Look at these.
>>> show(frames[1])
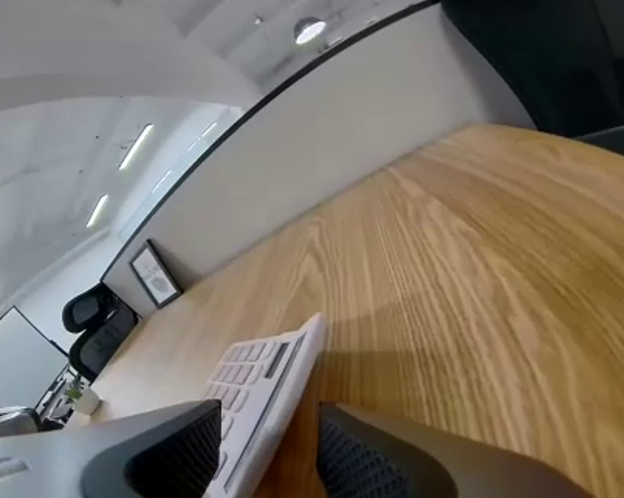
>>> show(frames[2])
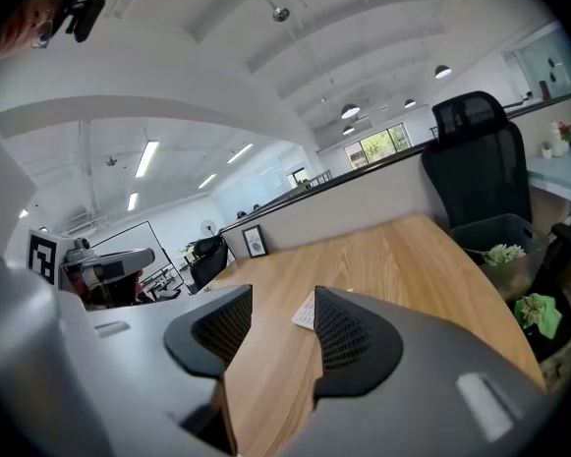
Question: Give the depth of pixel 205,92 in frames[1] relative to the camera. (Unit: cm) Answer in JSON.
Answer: {"value_cm": 296.4}

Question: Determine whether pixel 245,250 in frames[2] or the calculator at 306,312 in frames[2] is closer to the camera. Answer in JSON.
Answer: {"value": "calculator at 306,312 in frames[2]"}

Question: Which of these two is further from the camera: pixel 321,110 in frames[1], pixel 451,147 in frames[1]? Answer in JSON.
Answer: {"value": "pixel 321,110 in frames[1]"}

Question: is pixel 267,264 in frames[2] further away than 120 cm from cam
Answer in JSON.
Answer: {"value": false}

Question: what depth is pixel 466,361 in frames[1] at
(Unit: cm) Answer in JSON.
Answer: {"value_cm": 11.3}

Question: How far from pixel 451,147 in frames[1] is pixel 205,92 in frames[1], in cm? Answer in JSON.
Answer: {"value_cm": 376.3}

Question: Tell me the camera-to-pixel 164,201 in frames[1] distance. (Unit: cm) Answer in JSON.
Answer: {"value_cm": 56.9}

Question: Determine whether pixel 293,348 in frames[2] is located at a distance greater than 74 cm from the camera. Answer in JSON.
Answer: {"value": false}

